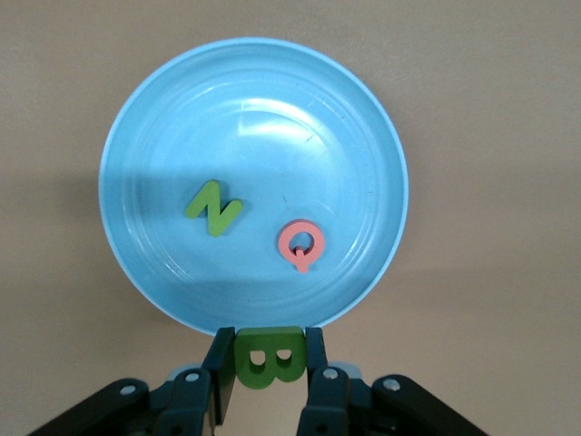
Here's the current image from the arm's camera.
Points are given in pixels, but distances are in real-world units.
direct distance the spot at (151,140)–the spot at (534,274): 0.306 metres.
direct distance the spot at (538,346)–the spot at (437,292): 0.109 metres.
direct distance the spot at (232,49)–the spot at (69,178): 0.141 metres.
